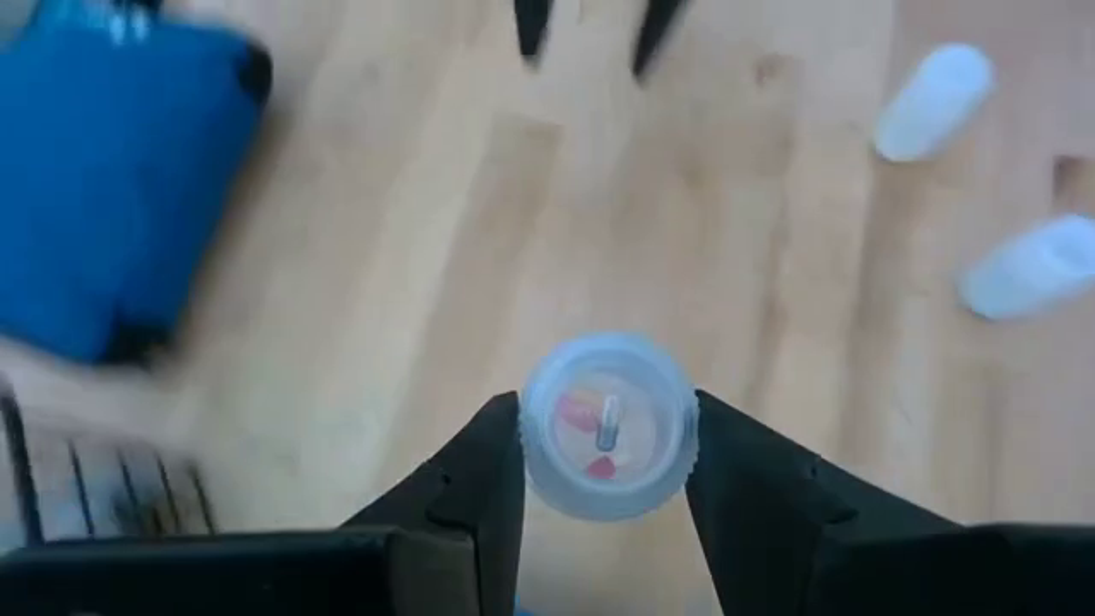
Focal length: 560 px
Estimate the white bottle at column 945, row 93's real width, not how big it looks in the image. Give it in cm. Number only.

4

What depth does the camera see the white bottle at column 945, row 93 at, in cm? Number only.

28

